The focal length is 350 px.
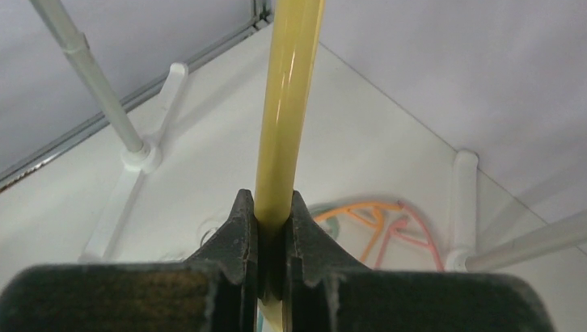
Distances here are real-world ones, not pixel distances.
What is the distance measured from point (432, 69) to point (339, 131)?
6.72 inches

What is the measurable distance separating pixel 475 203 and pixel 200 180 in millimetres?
419

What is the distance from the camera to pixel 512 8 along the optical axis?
1.285 ft

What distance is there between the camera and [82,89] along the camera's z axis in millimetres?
578

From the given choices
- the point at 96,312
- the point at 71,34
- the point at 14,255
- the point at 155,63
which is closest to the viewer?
the point at 96,312

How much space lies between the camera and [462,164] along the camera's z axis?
0.56m

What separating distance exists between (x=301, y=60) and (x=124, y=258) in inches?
19.28

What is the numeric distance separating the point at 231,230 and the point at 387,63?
0.55 metres

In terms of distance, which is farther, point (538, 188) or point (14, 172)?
point (14, 172)

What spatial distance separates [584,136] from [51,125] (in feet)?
2.57

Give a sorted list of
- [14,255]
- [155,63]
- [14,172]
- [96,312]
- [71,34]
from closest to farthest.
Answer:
[96,312], [71,34], [14,255], [14,172], [155,63]

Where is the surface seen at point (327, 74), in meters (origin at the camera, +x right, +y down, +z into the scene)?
(0.062, -0.170, 0.648)

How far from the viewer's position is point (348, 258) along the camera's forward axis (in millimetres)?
80

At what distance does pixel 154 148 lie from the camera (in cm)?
53.3

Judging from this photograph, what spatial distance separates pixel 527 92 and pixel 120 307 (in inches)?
20.46

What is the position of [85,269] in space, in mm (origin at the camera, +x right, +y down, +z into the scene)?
(-20, 10, 33)

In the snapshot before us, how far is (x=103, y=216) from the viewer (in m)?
0.49

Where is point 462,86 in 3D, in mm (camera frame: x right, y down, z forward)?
(240, -113, 504)

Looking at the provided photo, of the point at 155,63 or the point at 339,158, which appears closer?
the point at 339,158

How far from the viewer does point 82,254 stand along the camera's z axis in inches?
18.29

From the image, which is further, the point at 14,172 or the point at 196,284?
the point at 14,172

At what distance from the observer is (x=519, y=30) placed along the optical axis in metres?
0.40

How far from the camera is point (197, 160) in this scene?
55.7cm
